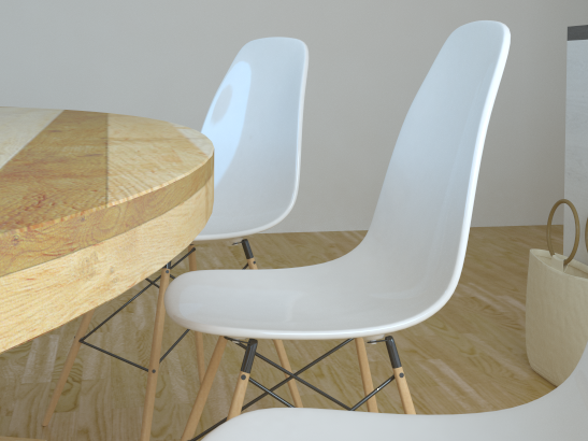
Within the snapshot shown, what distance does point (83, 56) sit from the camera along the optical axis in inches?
178

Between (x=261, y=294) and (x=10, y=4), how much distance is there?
10.9ft

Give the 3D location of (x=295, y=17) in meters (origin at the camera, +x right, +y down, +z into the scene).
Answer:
(0.00, -1.01, 4.69)

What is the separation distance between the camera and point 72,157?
3.26 feet

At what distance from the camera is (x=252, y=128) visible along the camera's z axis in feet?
7.68

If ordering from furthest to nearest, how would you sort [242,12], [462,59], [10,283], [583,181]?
[242,12] → [583,181] → [462,59] → [10,283]

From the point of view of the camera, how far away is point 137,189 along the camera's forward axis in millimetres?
736

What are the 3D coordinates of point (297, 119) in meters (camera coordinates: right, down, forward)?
(0.01, -0.23, 2.17)

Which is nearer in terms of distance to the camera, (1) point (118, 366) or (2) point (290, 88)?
(2) point (290, 88)

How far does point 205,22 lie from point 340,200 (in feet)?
3.70

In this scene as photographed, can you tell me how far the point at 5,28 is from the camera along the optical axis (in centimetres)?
444

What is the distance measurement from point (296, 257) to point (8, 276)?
3.68m

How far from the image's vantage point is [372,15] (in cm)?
476

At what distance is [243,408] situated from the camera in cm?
164

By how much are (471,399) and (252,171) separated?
796 mm

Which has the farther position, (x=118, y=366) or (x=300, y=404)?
(x=118, y=366)

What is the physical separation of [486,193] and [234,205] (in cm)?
294

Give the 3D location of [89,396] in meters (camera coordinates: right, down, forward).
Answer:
(-0.51, 0.43, 2.47)

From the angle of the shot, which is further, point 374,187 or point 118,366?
point 374,187

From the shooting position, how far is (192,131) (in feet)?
4.63

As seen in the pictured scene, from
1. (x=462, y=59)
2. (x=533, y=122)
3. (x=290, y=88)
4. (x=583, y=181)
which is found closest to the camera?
(x=462, y=59)

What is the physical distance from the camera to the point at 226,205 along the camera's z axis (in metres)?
2.34

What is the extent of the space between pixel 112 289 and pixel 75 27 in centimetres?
405
